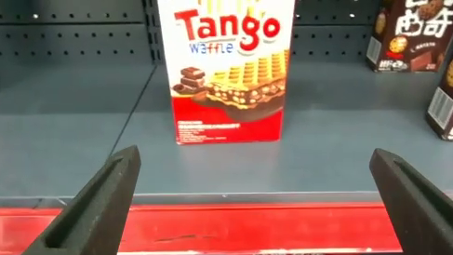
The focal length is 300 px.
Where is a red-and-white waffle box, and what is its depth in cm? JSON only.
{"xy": [225, 67], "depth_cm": 23.3}
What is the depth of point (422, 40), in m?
0.38
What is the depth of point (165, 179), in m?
0.24
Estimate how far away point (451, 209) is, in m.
0.09
